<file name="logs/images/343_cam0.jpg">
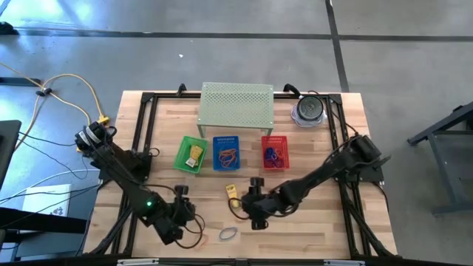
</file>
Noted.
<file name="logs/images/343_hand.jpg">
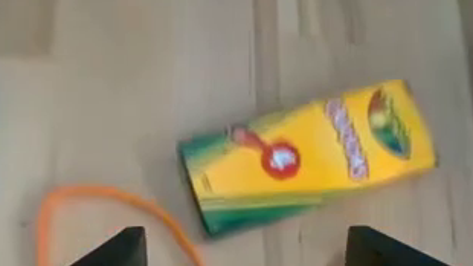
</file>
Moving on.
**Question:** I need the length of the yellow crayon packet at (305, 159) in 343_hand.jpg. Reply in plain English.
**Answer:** My estimate is 0.096 metres.

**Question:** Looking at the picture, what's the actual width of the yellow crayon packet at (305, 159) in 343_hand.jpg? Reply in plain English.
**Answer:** I'd estimate 0.036 metres.

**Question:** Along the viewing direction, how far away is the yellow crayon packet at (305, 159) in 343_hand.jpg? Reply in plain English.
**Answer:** Estimated at 0.187 metres.

